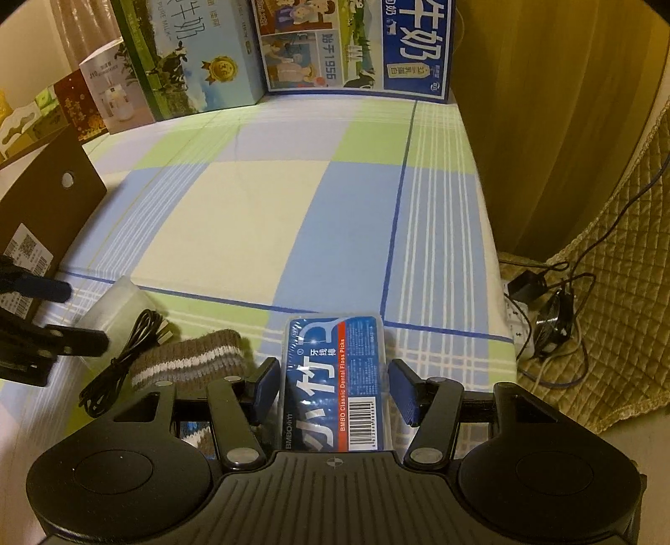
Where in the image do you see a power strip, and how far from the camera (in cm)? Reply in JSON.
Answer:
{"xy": [520, 322], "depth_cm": 50.0}

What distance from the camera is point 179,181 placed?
12.55 inches

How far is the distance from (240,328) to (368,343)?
0.10 metres

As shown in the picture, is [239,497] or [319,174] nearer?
[239,497]

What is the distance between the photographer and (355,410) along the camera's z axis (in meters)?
0.13

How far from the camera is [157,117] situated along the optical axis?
1.416 ft

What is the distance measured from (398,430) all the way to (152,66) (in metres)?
0.57

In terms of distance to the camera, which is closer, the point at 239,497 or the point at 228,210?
the point at 239,497

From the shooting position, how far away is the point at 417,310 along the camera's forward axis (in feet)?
0.68

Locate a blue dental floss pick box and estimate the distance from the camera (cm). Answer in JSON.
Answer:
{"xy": [335, 377], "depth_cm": 13.9}

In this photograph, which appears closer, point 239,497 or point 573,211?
point 239,497

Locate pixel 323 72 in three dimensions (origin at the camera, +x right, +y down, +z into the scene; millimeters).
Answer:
(-16, -319, 382)

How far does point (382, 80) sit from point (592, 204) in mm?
590

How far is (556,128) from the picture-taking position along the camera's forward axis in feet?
1.43

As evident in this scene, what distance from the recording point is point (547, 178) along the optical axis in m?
0.54

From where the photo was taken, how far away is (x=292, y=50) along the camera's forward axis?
0.36 meters

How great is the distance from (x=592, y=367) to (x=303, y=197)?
624 mm

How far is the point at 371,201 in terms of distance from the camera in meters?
0.27

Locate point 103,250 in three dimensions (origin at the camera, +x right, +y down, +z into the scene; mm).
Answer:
(-251, -42, 271)
